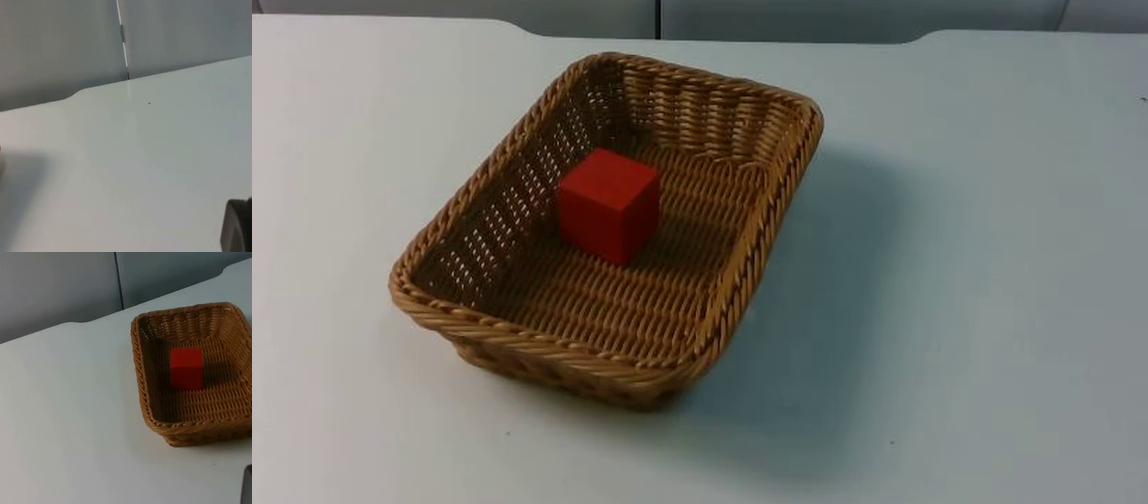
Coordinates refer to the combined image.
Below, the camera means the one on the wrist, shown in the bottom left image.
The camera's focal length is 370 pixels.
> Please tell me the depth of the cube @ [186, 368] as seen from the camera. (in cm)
58.1 cm from the camera.
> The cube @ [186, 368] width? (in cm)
My estimate is 5.2 cm.
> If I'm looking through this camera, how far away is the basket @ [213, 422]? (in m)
The camera is 0.484 m from the basket @ [213, 422].
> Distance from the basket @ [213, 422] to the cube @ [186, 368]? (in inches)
Best guess: 4.9 in.
